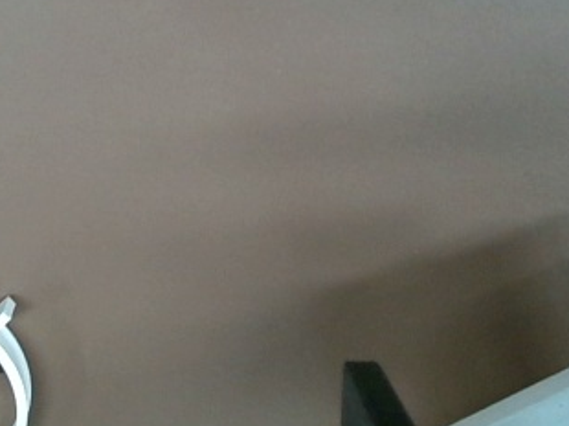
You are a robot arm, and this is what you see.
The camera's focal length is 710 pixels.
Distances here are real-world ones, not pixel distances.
The spot at pixel (285, 26) and the spot at pixel (472, 166) are 17 cm apart.
The spot at pixel (472, 166) has a depth from the camera of 52 cm.
The spot at pixel (509, 364) sits 59 cm from the camera.
The spot at pixel (566, 208) appears at a camera distance of 55 cm.
